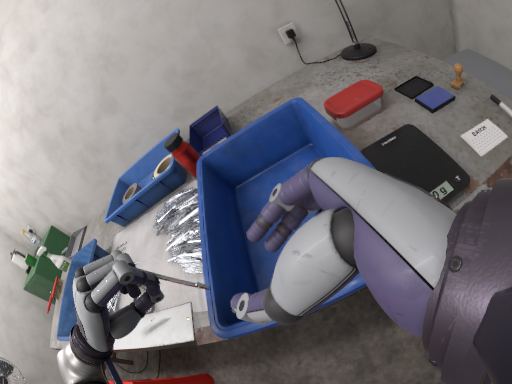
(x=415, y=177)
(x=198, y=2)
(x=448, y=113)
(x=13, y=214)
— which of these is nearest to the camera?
(x=415, y=177)

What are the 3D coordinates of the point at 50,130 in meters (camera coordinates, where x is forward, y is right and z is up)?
(0.819, -1.137, 0.340)

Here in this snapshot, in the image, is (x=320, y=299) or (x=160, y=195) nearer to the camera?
(x=320, y=299)

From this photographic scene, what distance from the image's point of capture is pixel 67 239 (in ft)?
4.421

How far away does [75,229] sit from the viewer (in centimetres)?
134.9

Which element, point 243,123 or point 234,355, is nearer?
point 243,123

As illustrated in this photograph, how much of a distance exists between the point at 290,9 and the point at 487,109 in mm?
853

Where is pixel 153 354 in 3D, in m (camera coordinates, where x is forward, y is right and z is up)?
(1.176, -0.738, -1.169)

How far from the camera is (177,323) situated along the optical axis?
0.453 meters

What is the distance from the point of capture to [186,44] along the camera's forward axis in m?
0.775

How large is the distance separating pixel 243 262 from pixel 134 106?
0.921m

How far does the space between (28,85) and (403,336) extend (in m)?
2.143

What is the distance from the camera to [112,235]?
917 mm

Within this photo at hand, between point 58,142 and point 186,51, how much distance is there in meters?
0.885

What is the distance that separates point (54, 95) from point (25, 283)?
1.731m

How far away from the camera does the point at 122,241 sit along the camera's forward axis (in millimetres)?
824

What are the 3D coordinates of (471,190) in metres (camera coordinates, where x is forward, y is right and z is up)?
(0.288, 0.421, 0.003)

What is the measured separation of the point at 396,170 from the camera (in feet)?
1.282

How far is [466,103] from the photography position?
1.229ft

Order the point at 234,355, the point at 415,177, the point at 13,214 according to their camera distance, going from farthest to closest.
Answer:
the point at 13,214, the point at 234,355, the point at 415,177

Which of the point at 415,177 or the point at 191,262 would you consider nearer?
the point at 415,177

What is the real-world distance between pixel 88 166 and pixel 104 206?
341 mm

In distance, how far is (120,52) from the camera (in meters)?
0.711
